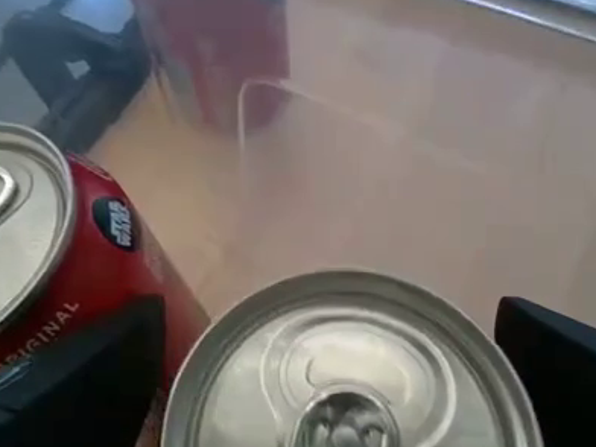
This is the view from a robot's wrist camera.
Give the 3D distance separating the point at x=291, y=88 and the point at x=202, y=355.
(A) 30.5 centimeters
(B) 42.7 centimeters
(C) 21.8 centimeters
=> (C)
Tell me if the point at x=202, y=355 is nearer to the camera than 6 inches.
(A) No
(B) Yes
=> (B)
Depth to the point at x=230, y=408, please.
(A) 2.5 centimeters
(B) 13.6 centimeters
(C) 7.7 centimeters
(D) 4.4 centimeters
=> (C)
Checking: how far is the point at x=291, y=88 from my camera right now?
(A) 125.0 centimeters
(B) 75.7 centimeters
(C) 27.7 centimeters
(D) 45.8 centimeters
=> (C)
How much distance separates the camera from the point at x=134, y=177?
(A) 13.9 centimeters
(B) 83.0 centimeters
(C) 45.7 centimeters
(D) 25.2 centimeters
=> (D)
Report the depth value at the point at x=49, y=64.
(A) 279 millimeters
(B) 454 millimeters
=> (A)
